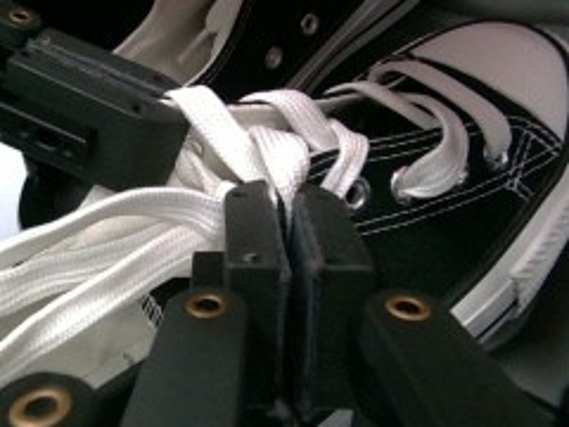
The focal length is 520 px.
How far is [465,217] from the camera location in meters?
0.143

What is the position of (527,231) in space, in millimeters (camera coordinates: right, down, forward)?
(61, 4, 139)

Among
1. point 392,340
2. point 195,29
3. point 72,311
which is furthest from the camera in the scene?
point 195,29

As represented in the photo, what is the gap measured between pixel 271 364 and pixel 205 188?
1.87 inches

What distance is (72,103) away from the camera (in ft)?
0.351

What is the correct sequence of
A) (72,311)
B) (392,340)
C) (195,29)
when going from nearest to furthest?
(392,340) < (72,311) < (195,29)

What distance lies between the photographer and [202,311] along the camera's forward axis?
6.7 centimetres

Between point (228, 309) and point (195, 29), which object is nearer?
point (228, 309)

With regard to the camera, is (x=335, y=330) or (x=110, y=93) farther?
(x=110, y=93)

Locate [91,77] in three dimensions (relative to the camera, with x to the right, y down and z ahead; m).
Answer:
(-0.044, -0.031, 0.112)

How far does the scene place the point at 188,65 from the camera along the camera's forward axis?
229 mm

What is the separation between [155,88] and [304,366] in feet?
0.228

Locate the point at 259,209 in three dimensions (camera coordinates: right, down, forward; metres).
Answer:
(-0.005, -0.001, 0.090)

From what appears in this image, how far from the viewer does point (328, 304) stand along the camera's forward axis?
0.075m

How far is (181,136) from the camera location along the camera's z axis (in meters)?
0.104

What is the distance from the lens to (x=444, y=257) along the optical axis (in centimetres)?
13.7

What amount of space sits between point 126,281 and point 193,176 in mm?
27

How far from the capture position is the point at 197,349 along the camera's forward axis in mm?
59

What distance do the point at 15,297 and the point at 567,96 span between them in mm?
169

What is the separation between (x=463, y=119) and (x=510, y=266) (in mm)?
49

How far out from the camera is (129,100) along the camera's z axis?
0.367ft

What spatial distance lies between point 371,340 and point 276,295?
1.4 cm

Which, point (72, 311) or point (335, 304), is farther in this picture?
point (72, 311)
